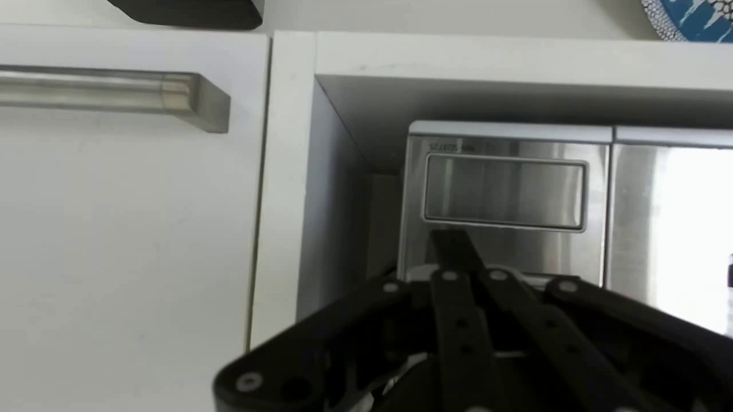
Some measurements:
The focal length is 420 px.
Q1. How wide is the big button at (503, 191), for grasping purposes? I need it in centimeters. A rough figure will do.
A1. 3 cm

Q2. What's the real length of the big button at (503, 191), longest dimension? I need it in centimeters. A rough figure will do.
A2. 7 cm

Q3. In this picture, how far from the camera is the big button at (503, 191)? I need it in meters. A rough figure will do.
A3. 0.18 m

